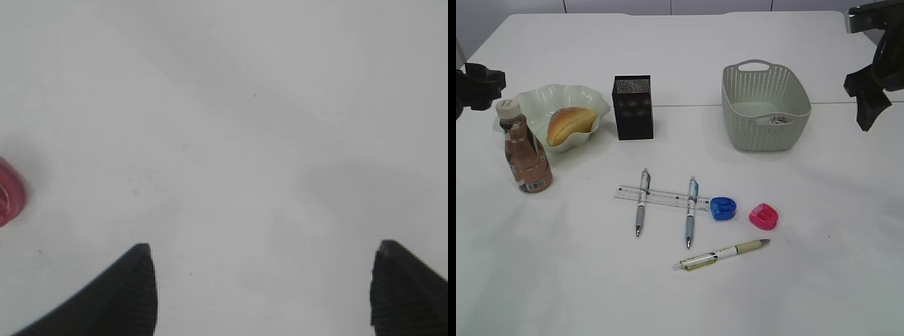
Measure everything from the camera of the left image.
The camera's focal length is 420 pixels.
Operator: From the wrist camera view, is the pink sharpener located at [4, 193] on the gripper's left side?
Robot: Yes.
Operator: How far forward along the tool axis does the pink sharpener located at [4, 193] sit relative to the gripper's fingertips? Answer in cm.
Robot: Roughly 13.0cm.
